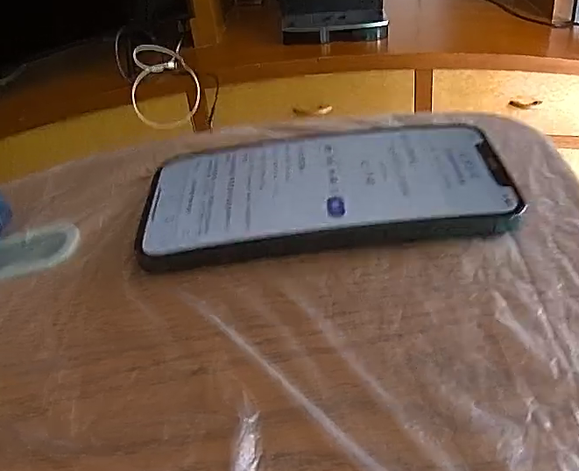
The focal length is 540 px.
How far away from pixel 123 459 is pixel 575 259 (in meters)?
0.16

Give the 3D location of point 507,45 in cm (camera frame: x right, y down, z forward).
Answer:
(44.8, -43.8, 106.2)

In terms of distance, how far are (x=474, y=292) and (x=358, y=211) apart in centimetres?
5.1

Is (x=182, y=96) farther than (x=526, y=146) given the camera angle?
Yes

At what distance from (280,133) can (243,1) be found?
1362 millimetres

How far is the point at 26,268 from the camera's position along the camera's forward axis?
20.8cm

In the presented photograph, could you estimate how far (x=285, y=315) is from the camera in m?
0.17

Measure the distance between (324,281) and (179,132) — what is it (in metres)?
1.00

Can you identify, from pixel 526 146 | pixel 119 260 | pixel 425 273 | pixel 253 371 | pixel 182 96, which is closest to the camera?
pixel 253 371

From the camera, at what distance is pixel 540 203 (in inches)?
7.79

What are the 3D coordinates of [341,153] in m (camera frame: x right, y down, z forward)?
(0.021, -0.035, 0.225)

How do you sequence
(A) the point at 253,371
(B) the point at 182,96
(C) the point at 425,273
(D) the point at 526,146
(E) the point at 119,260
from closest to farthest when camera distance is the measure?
(A) the point at 253,371 < (C) the point at 425,273 < (E) the point at 119,260 < (D) the point at 526,146 < (B) the point at 182,96

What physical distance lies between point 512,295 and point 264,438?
9.1 cm

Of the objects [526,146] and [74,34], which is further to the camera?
[74,34]

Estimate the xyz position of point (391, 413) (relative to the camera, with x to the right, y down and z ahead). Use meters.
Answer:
(0.027, 0.047, 0.136)

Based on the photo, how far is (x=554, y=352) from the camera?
144 millimetres

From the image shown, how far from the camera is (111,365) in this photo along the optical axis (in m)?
0.16

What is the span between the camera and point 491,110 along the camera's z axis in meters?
1.11

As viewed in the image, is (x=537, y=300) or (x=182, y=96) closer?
(x=537, y=300)

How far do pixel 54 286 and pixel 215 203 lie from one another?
70mm

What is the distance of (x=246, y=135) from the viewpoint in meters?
0.26

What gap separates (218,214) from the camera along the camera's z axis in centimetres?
20.3

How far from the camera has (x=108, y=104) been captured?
1075mm
